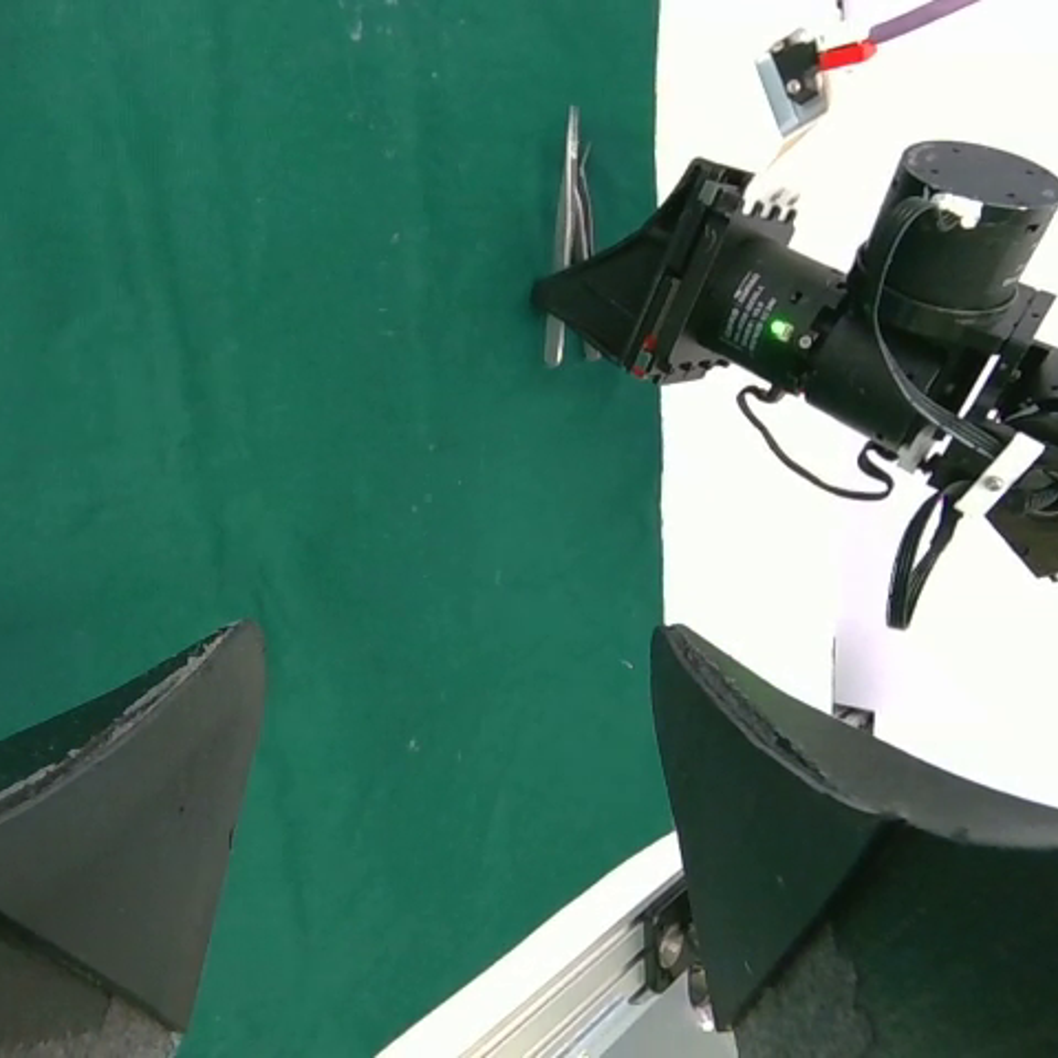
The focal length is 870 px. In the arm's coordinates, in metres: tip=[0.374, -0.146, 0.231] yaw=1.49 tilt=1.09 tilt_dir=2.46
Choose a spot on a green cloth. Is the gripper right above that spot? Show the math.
Green cloth: pixel (168, 336)
Going straight down, the gripper lands at: (25, 559)
Error right in the picture ≈ 0.052 m
Error up in the picture ≈ 0.081 m
Picture right, in the arm's axes = (cos(yaw), sin(yaw)) = (cos(1.49), sin(1.49)) = (0.081, 0.997)
Picture up, in the arm's axes = (-sin(yaw), cos(yaw)) = (-0.997, 0.081)
Move = error right × picture right + error up × picture up = 0.052 × (0.081, 0.997) + 0.081 × (-0.997, 0.081) = (-0.077, 0.058) m
Target = tip + move = (0.374, -0.146) + (-0.077, 0.058) = (0.297, -0.088) m
Length of the move = √((-0.077)² + 0.058²) = 0.096 m
Lined up (within 0.02 m)? 0.096 ≥ 0.02, so no
